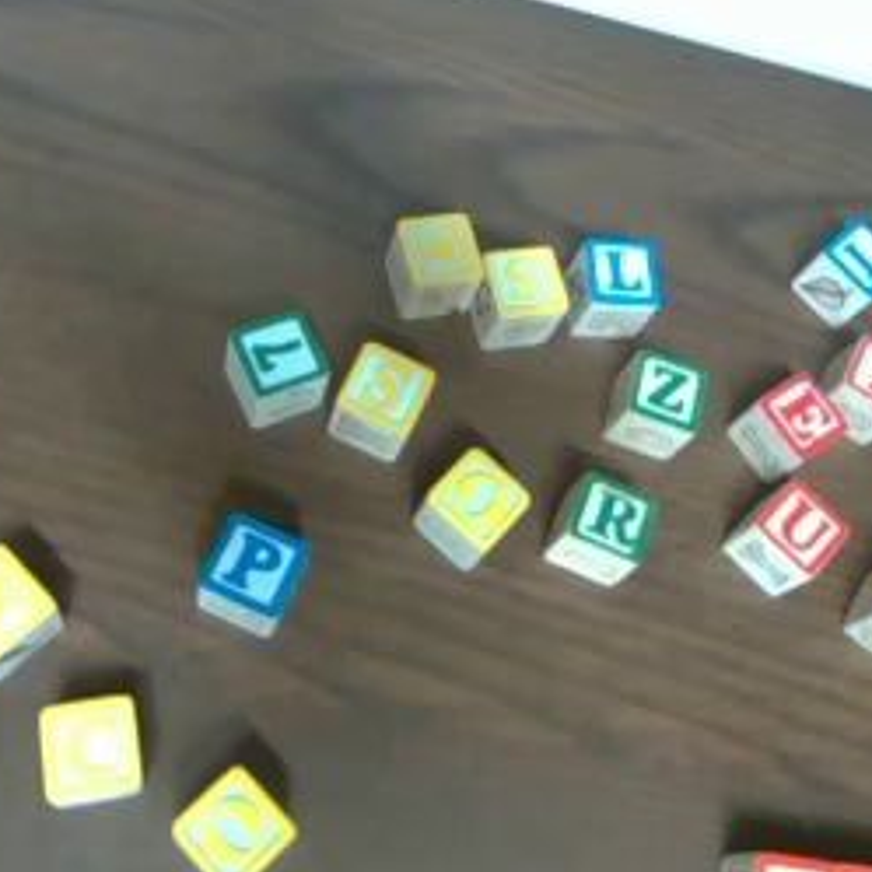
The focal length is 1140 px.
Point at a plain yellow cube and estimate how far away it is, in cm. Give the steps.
Pixel: (89, 733)
Edges: (83, 703), (97, 800)
Size in the image = sqrt((97 - 83)**2 + (800 - 703)**2) = 98 px
Actual size ~ 3.1 cm
Depth = focal length * actual size / size in the image = 1140 * 3.1 / 98 = 36.1 cm
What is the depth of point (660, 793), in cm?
42.3
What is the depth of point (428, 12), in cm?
54.0
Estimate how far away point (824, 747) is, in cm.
44.2
